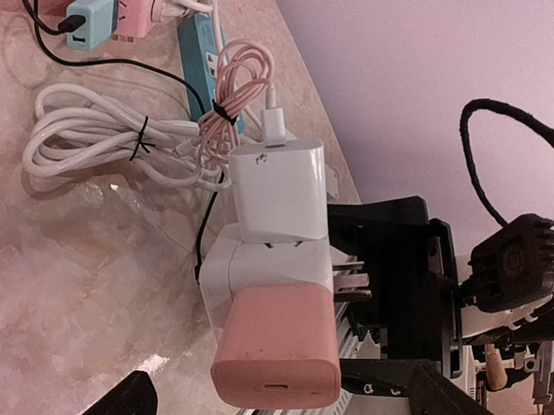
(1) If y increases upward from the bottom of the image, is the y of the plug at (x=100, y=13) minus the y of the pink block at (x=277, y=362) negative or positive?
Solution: positive
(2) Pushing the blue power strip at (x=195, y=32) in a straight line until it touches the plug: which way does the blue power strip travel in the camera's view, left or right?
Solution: left
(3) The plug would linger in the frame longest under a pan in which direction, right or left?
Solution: left
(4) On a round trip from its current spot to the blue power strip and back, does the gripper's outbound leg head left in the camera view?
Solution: yes
